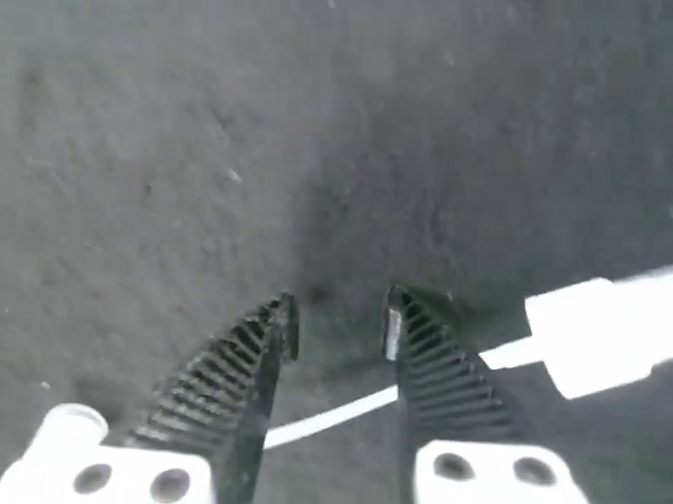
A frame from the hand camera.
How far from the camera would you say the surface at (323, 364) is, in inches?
5.3 in.

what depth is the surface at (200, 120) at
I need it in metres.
0.116 m.

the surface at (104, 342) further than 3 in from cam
Yes.

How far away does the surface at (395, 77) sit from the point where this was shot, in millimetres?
109 mm.

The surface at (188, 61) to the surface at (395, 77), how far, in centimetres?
4.9 cm.

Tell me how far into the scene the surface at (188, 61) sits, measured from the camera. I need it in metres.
0.113 m.

